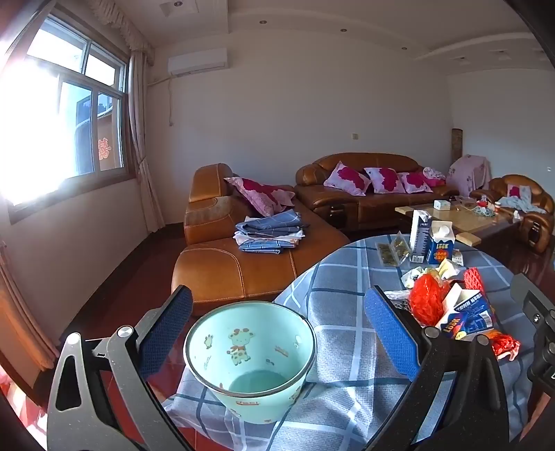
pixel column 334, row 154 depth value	262.3 centimetres
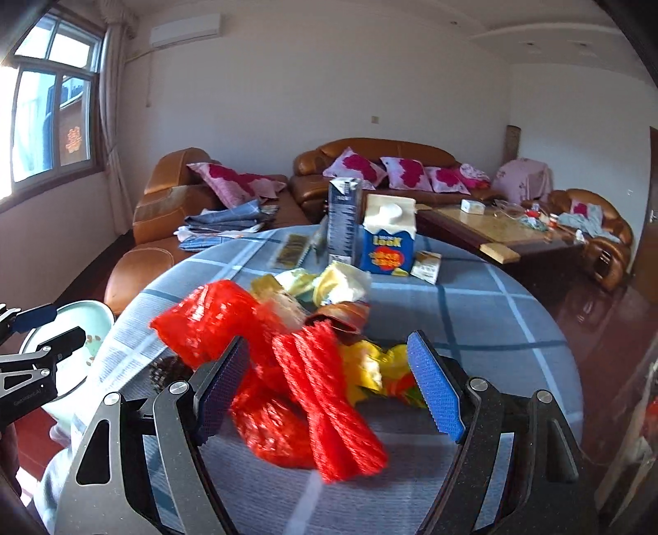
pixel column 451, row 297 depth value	29.9 centimetres
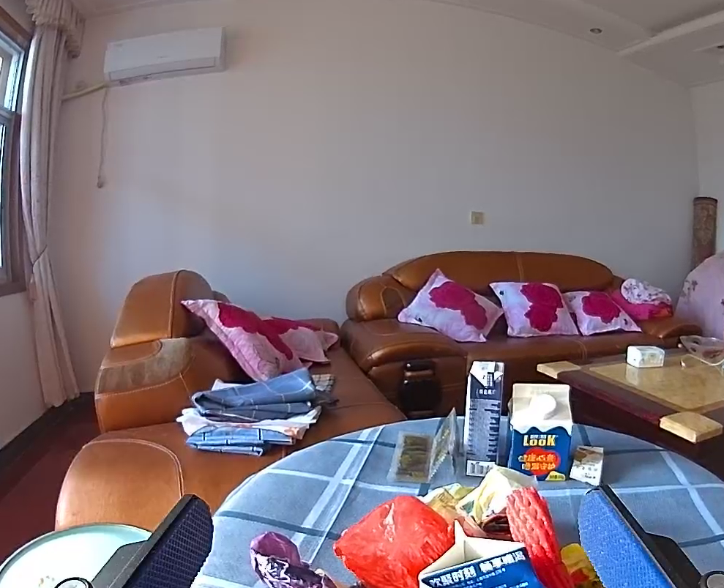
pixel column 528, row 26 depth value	307.4 centimetres
